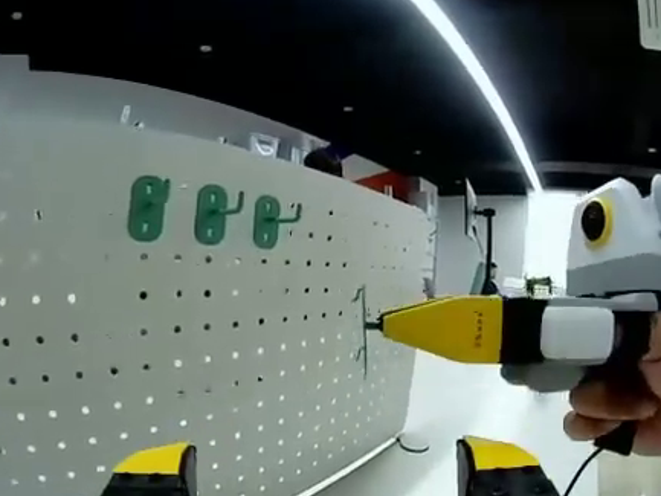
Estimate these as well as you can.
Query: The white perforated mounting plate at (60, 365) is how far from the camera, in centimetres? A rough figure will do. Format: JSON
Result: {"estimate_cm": 14}
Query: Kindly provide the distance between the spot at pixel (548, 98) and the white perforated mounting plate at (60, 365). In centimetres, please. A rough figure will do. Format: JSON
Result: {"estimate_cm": 390}
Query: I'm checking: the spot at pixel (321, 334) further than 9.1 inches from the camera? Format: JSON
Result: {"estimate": true}
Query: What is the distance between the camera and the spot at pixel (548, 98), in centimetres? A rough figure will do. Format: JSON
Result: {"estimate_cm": 260}
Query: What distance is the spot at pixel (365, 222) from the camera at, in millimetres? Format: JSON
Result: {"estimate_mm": 370}
